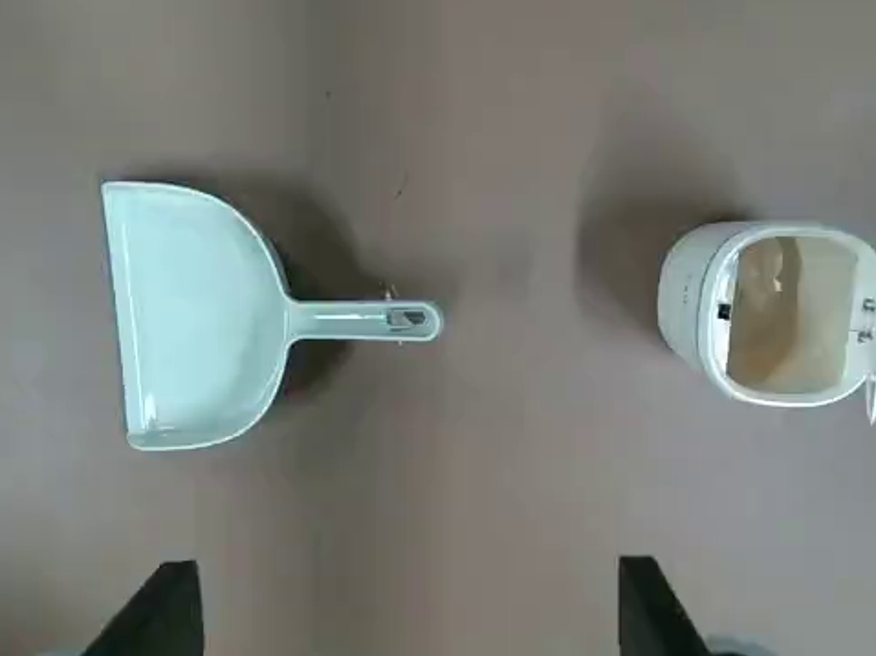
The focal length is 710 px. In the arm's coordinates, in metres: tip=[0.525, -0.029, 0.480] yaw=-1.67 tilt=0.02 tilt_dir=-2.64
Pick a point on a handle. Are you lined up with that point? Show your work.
Handle: at (372, 321)
Going straight down, the gripper lands at: (440, 313)
Offset right in the picture ≈ -0.054 m
Offset up in the picture ≈ -0.005 m
Picture right, in the arm's axes = (cos(yaw), sin(yaw)) = (cos(-1.67), sin(-1.67)) = (-0.099, -0.995)
Picture up, in the arm's axes = (-sin(yaw), cos(yaw)) = (0.995, -0.099)
Move = offset right × picture right + offset up × picture up = -0.054 × (-0.099, -0.995) + (-0.005) × (0.995, -0.099) = (0.000, 0.054) m
New position = tip + move = (0.525, -0.029) + (0.000, 0.054) = (0.525, 0.025) m
Distance to move = √(0.000² + 0.054²) = 0.054 m
Lined up (within 0.02 m)? 0.054 ≥ 0.02, so no
